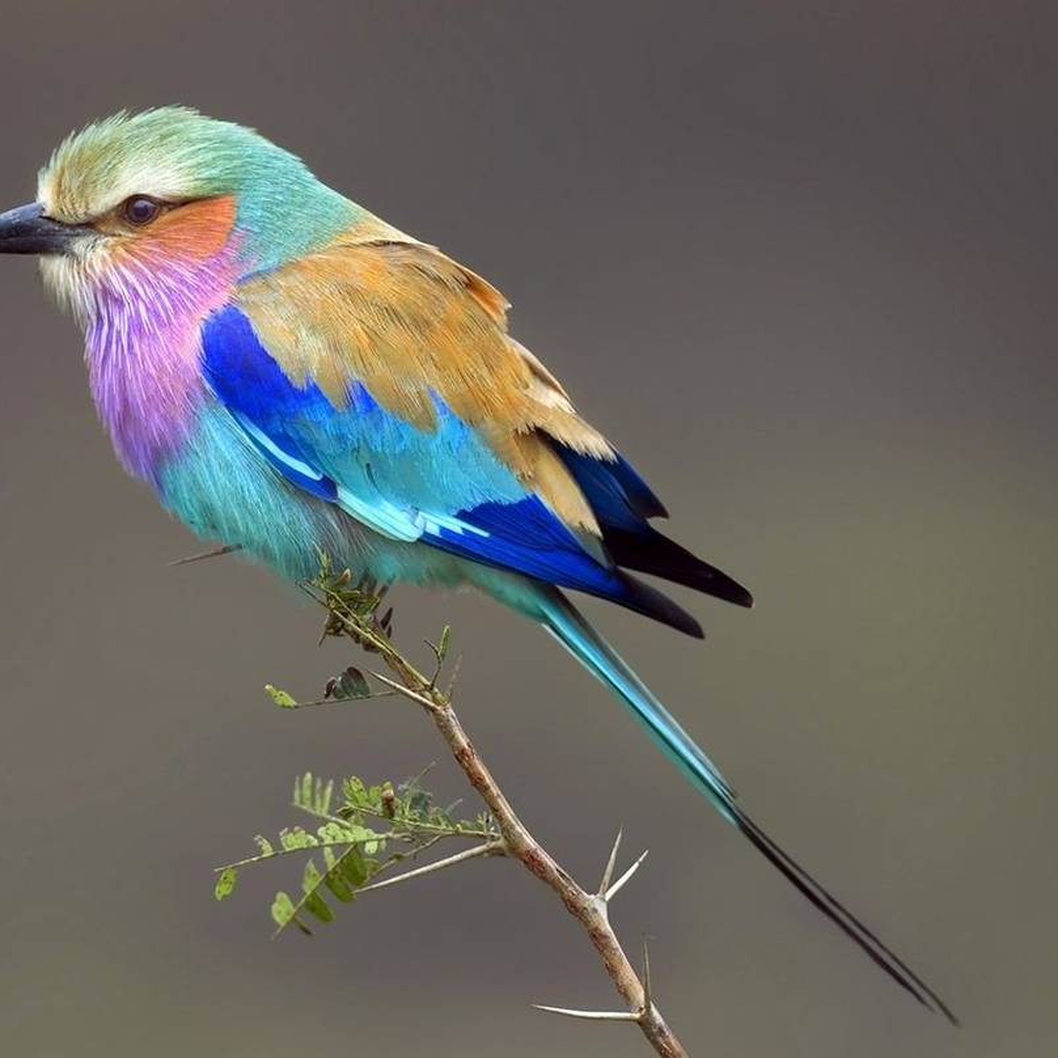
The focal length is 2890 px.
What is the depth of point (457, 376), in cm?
80.9
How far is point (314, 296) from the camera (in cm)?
81.3
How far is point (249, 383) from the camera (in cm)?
80.4
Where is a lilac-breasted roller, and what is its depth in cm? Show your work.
Pixel: (352, 406)
Opposite edges: (54, 155), (942, 1003)
Size in pixels = sqrt((942 - 54)**2 + (1003 - 155)**2) = 1228 px
True size ~ 34.5 cm
Depth = focal length * true size / size in pixels = 2890 * 34.5 / 1228 = 81.2 cm
